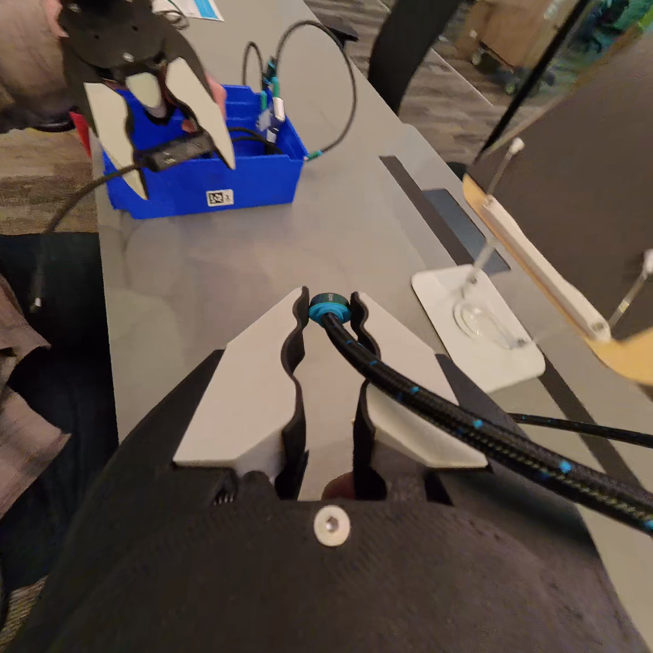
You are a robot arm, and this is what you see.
A string stretched from the blue bin seen at [214, 183] to the spot at [461, 114] would measure 297.1 cm.
As the crow flies, the spot at [526, 4] to the spot at [463, 434] is 427.5 cm.
From the look of it, the blue bin seen at [214, 183] is 45.7 cm from the camera.
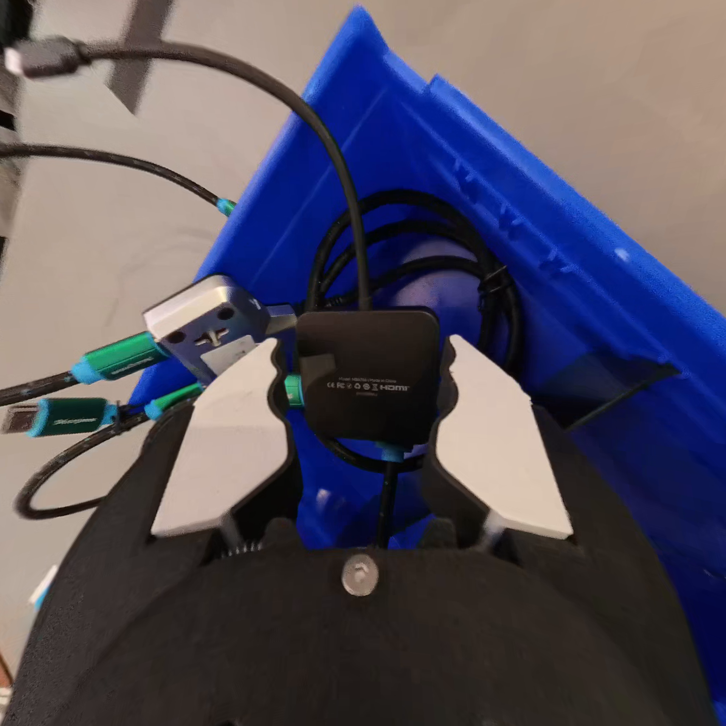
A string stretched from the grey adapter seen at [208, 318] to the blue bin seen at [491, 188] would measure 12.1 cm.
As the crow flies, the spot at [18, 396] to the spot at [617, 293] is 22.0 cm.
From the look of it, the spot at [383, 377] is 12.9 cm from the camera.
